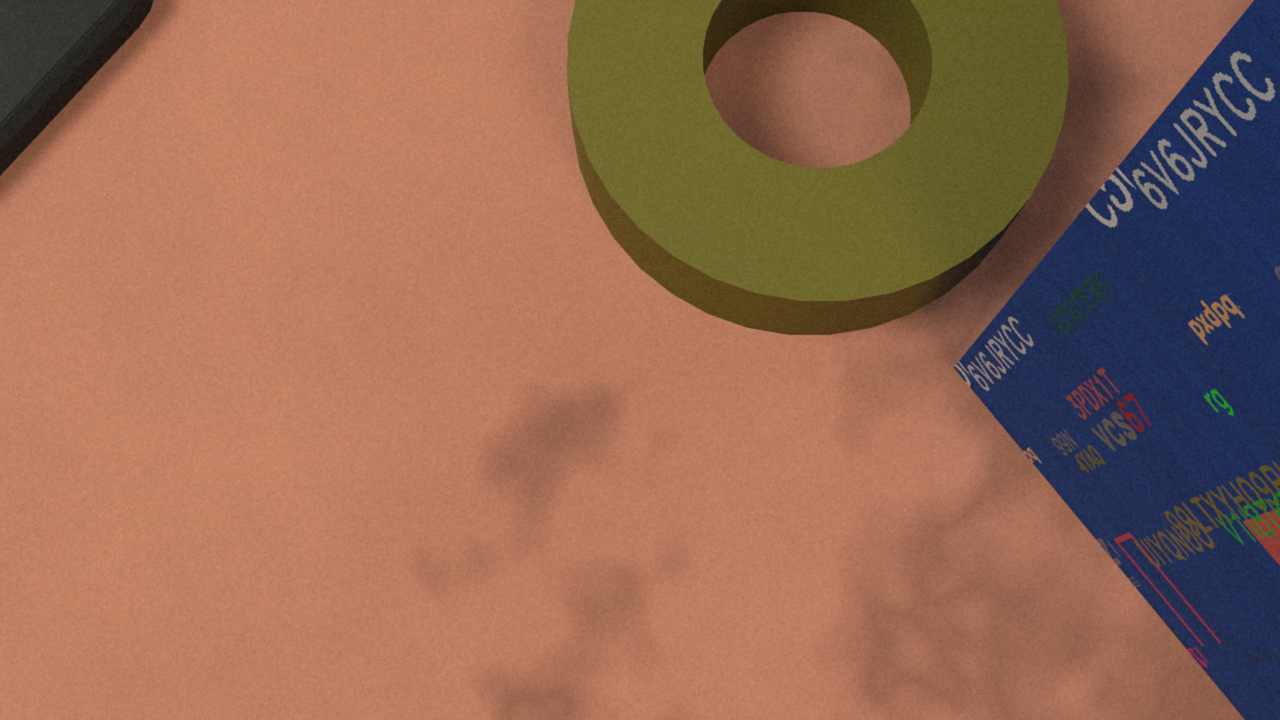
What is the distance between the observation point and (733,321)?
24.3cm

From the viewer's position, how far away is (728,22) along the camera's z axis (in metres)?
0.25

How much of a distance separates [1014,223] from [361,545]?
10.6 centimetres

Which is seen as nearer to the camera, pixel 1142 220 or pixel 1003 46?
pixel 1142 220

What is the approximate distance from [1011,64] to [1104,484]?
0.06 metres

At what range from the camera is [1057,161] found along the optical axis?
9.83 inches

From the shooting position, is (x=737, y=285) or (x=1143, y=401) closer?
(x=1143, y=401)

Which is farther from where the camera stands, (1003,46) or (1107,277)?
(1003,46)

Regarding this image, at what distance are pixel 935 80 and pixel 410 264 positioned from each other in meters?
0.08

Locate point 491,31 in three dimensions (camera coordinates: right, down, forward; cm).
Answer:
(-2.3, -5.0, 25.4)

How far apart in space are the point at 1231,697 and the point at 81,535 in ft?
0.53

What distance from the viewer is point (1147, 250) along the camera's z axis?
164 mm

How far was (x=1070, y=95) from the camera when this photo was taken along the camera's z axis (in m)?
0.25

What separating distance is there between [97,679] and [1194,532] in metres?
0.15

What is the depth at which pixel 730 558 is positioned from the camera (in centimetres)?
23.6

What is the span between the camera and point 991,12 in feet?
0.77

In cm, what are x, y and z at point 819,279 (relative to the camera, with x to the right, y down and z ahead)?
(2.4, -1.1, 22.6)

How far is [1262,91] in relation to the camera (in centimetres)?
13.0

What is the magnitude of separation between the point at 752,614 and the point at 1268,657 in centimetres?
6.8

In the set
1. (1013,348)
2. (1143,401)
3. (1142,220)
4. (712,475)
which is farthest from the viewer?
(712,475)

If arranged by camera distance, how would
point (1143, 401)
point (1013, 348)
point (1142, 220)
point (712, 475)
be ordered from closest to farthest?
point (1142, 220)
point (1143, 401)
point (1013, 348)
point (712, 475)

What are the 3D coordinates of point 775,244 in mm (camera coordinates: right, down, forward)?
(18, -16, 227)

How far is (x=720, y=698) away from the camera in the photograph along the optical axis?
0.23m
